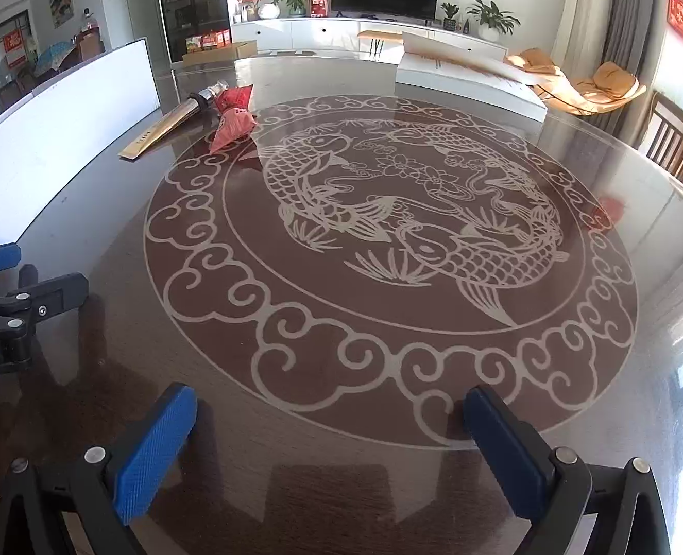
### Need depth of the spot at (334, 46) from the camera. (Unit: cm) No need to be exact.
222 centimeters.

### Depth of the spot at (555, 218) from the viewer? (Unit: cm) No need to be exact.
19 centimeters.

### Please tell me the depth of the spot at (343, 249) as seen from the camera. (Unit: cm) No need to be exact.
16 centimeters.

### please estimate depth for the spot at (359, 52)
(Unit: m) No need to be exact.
2.20 meters.

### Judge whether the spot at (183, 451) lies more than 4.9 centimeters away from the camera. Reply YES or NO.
YES.

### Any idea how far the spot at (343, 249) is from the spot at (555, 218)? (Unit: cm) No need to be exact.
16 centimeters.

